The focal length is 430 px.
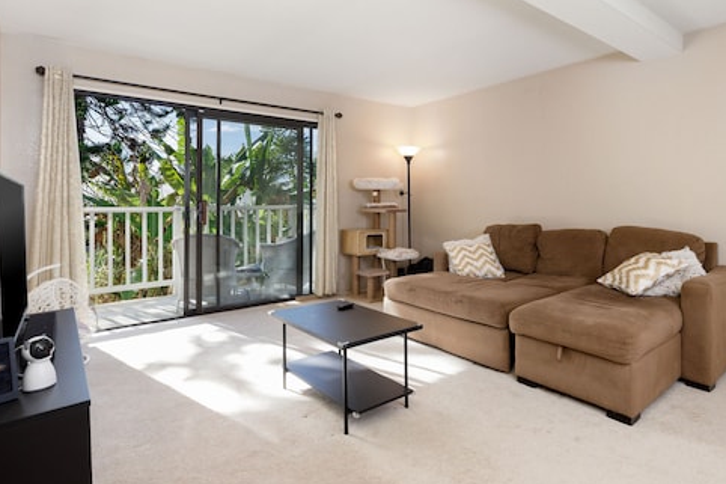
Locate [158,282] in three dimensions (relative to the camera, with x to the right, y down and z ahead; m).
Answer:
(-2.28, 0.44, 5.14)

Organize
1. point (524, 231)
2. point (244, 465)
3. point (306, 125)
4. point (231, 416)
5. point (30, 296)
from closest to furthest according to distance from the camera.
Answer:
point (244, 465)
point (231, 416)
point (30, 296)
point (524, 231)
point (306, 125)

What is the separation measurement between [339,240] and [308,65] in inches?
77.0

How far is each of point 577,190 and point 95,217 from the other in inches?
191

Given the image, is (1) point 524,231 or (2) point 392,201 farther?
(2) point 392,201

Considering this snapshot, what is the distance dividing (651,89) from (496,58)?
125cm

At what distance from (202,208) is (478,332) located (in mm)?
2771

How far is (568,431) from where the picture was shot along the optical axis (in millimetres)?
1985

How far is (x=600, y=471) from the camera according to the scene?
5.56 feet

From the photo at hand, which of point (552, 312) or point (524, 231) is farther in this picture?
point (524, 231)

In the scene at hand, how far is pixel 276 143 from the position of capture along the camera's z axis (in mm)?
4558

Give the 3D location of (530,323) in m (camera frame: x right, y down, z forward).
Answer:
(0.97, 0.46, 2.40)

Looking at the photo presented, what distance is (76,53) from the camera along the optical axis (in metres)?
3.53

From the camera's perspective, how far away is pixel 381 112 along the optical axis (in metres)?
5.13

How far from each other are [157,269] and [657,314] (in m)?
4.90

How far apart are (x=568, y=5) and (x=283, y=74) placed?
2703mm

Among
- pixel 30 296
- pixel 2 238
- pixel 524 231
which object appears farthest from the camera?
pixel 524 231

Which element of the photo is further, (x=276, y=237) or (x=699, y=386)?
(x=276, y=237)

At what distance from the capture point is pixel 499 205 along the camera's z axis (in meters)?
4.30

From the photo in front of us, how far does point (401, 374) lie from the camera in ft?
8.86

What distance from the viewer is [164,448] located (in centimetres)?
204

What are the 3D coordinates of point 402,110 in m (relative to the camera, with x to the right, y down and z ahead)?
(0.52, -1.67, 5.29)

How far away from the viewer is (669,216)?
3.03 m
